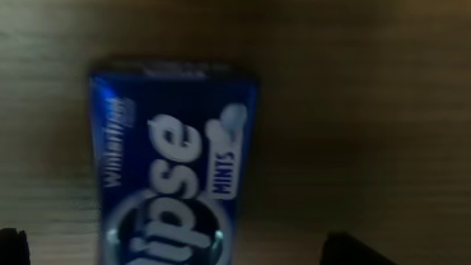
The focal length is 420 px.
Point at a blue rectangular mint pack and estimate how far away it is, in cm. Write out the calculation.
Position in the image: (172, 107)
Opposite edges: (101, 196), (237, 196)
Size in the image = 237 − 101 = 136 px
Physical size ≈ 3.2 cm
Distance = focal length × physical size ÷ size in the image = 420 × 3.2 ÷ 136 = 9.9 cm
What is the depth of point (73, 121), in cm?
11.7
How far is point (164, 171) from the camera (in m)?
0.097
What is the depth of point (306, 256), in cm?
13.3
